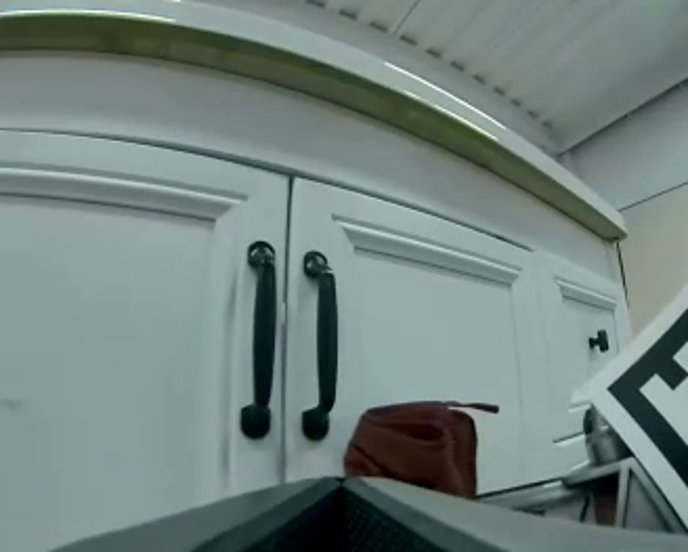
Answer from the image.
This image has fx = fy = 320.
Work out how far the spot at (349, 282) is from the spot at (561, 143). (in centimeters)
approximately 359.9 cm
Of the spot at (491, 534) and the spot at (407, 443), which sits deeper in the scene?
the spot at (407, 443)
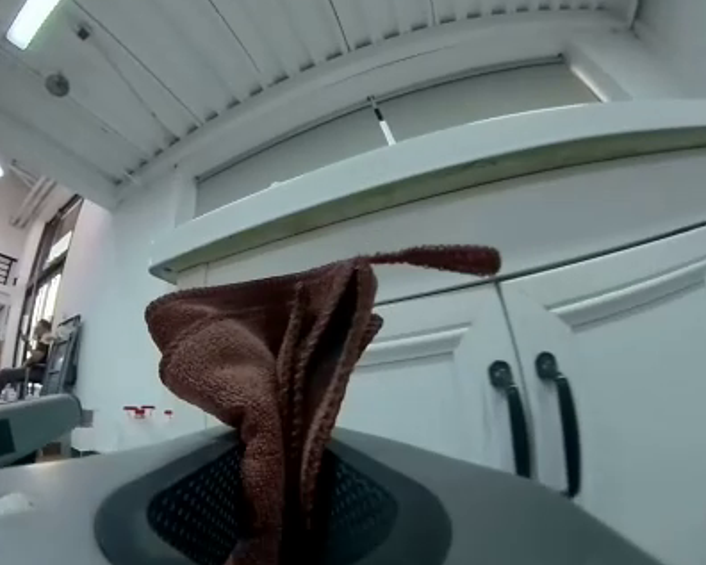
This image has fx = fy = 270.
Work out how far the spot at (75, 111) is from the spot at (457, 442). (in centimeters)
approximately 321.7 cm
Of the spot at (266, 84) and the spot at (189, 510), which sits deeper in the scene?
the spot at (266, 84)
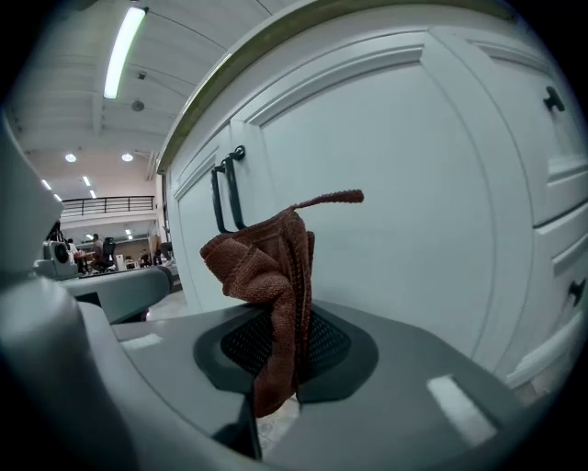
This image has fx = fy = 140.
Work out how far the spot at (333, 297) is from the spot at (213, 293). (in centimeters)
approximately 24.1 cm
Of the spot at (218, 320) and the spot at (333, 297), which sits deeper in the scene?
the spot at (333, 297)
